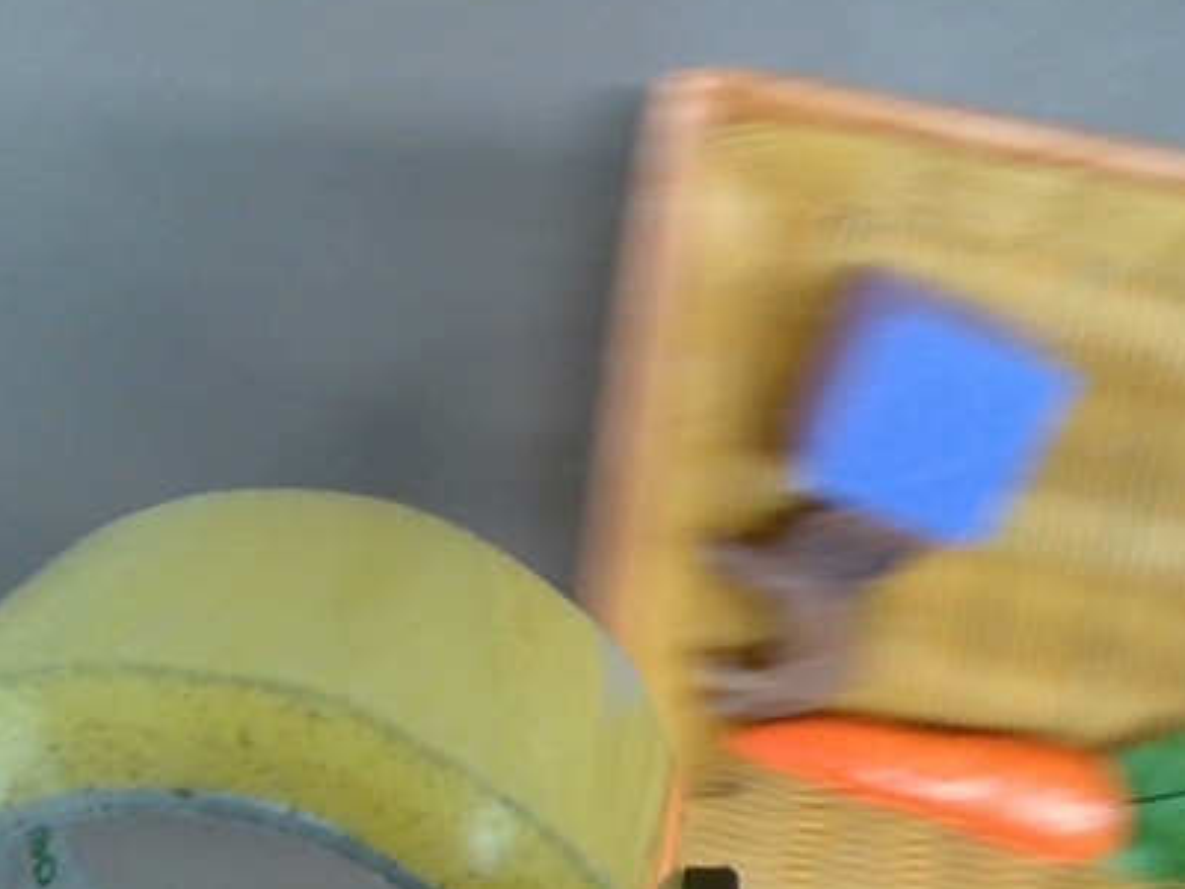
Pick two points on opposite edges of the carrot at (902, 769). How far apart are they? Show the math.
Physical size ≈ 15.3 cm
Opposite edges: (732, 731), (1131, 820)
Apparent size = √((1131 − 732)² + (820 − 731)²) = 409 px
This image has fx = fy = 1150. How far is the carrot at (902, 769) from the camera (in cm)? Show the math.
Depth = focal length × physical size ÷ apparent size = 1150 × 15.3 ÷ 409 = 43.0 cm
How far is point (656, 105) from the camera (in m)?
0.385
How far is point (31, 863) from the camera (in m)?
0.155
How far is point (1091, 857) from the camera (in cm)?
44.1
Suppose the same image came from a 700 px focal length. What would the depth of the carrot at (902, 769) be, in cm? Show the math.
Depth = focal length × physical size ÷ apparent size = 700 × 15.3 ÷ 409 = 26.2 cm
